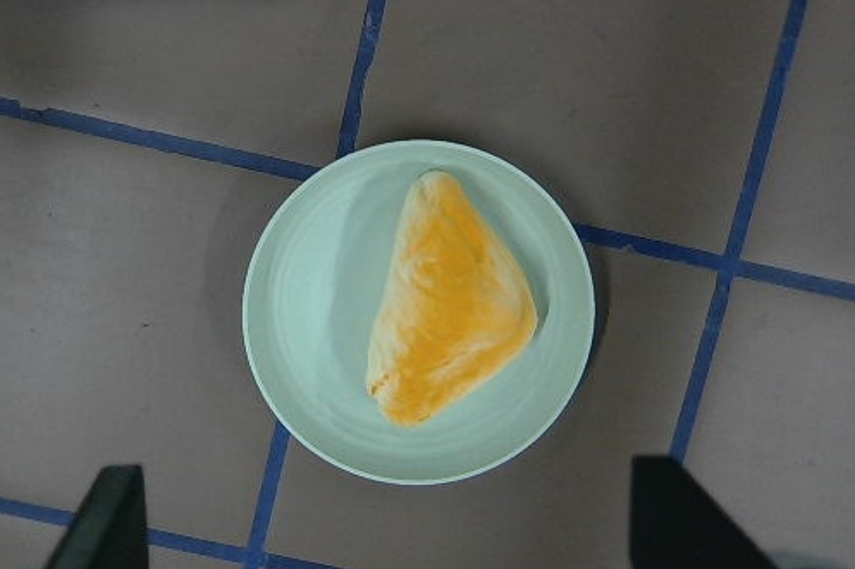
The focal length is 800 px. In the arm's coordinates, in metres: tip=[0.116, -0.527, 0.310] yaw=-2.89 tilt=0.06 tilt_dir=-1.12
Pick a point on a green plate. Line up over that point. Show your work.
Green plate: pixel (317, 267)
Going straight down, the gripper lands at: (352, 268)
Error right in the image ~ -0.021 m
Error up in the image ~ 0.002 m
Image right, in the arm's axes = (cos(yaw), sin(yaw)) = (cos(-2.89), sin(-2.89)) = (-0.969, -0.249)
Image up, in the arm's axes = (-sin(yaw), cos(yaw)) = (0.249, -0.969)
Move = error right * image right + error up * image up = -0.021 * (-0.969, -0.249) + 0.002 * (0.249, -0.969) = (0.021, 0.003) m
Target = tip + move = (0.116, -0.527) + (0.021, 0.003) = (0.137, -0.524) m
Distance to move = sqrt(0.021**2 + 0.003**2) = 0.021 m
Already lined up (within 0.02 m)? 0.021 >= 0.02, so no
